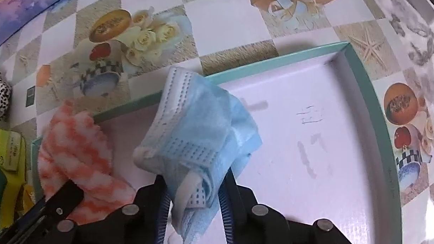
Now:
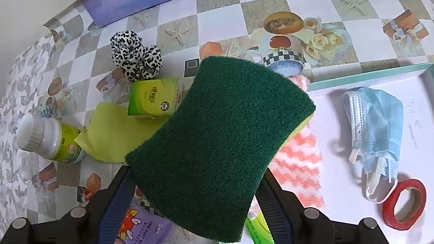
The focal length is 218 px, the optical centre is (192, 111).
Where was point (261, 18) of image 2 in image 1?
[89, 26]
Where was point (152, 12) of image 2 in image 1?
[16, 37]
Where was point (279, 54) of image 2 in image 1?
[97, 67]
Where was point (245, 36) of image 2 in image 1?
[71, 52]
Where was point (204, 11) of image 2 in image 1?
[47, 29]
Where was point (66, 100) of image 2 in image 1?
out of view
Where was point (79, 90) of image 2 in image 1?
out of view
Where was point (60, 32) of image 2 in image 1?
out of view
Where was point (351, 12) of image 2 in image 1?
out of view
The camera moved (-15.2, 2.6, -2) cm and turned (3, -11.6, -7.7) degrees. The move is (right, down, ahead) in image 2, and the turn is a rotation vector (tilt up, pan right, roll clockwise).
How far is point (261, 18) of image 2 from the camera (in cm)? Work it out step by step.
In image 1: (89, 26)
Lens distortion: too large to triangulate
Depth: about 26.4 cm
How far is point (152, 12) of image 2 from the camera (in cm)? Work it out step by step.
In image 1: (16, 37)
Lens distortion: too large to triangulate
Depth: about 34.6 cm
